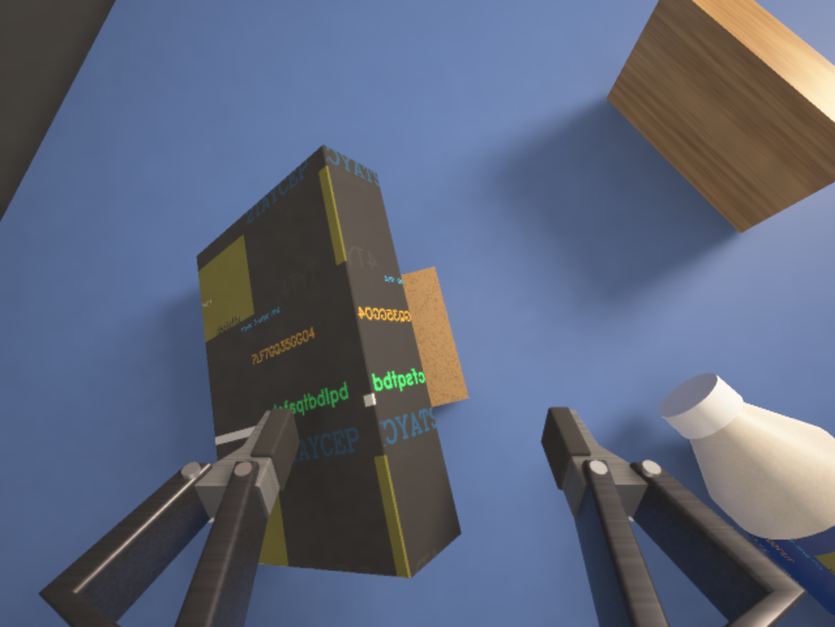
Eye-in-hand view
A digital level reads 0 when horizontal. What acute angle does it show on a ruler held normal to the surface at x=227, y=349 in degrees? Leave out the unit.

58

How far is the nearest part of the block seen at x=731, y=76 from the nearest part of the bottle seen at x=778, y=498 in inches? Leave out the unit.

3.7

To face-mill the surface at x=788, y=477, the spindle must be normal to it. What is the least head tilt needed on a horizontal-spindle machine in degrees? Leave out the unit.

59

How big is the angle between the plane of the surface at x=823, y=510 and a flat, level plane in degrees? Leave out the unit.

18

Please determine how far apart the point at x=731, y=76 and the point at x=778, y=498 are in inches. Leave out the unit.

7.3

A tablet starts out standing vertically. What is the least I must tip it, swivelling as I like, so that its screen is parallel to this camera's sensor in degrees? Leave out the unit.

77

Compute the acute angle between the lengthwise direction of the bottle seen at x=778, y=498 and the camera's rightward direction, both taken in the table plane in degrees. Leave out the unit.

47

